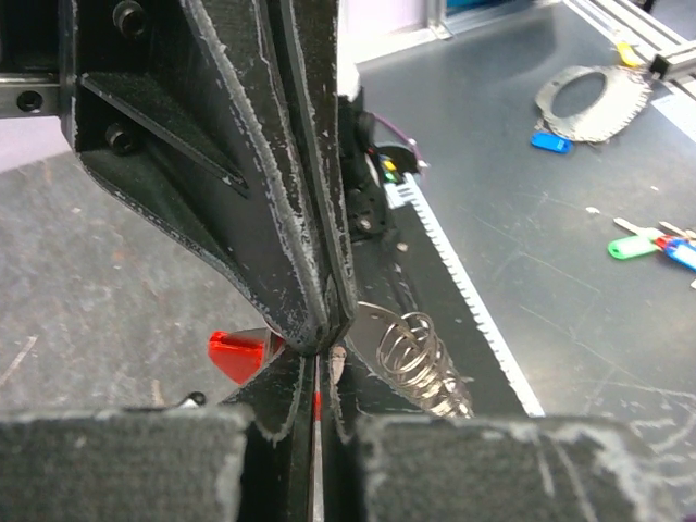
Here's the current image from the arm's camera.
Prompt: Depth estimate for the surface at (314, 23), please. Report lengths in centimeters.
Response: Looks like 9.5 centimeters.

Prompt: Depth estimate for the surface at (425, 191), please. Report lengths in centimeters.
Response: Looks like 60.1 centimeters.

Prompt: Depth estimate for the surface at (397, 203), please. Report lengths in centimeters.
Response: Looks like 59.3 centimeters.

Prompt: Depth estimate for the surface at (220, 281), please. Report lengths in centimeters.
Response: Looks like 55.9 centimeters.

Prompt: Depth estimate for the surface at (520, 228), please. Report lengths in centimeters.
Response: Looks like 55.2 centimeters.

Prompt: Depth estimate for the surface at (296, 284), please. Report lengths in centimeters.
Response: Looks like 9.6 centimeters.

